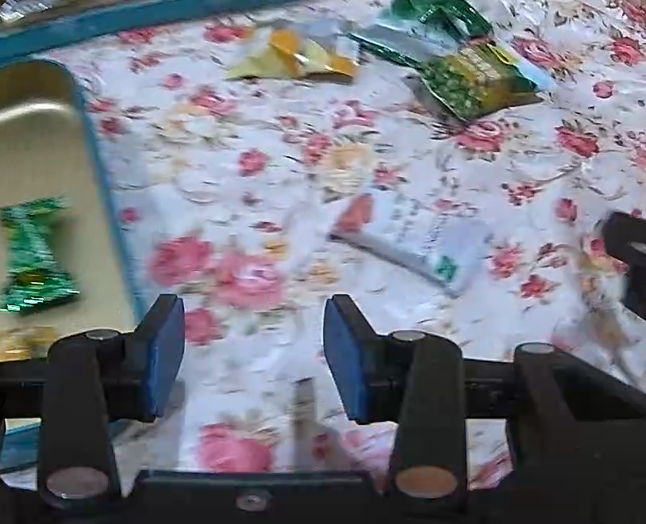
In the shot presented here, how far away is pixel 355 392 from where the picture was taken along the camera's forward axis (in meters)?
0.104

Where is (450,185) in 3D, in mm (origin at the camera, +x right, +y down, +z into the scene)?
(61, -35, 277)

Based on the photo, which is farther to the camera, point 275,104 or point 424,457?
point 275,104

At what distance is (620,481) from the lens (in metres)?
0.062

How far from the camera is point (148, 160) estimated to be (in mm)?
282

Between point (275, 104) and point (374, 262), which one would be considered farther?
point (275, 104)

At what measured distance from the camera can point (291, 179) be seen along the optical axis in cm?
27.8

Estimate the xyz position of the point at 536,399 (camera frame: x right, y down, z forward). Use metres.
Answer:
(0.032, 0.021, 0.083)

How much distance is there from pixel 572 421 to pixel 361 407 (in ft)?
0.127

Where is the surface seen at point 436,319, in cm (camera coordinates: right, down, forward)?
(4.6, 2.4, 23.8)

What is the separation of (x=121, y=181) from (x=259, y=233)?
0.076 meters

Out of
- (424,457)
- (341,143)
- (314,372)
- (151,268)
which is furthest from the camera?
(341,143)

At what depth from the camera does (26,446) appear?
0.174 m

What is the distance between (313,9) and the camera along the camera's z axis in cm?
35.8

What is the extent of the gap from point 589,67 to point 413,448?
13.39 inches

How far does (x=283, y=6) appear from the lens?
0.360 m

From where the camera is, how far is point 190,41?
0.343m

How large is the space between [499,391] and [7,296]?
204mm

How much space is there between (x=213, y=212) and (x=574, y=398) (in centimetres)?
20.3

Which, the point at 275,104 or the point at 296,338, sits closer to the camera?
the point at 296,338

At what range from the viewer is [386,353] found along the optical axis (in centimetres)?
10.5

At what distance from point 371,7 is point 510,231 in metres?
0.189

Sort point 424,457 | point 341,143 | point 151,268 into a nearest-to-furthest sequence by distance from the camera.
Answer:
point 424,457, point 151,268, point 341,143
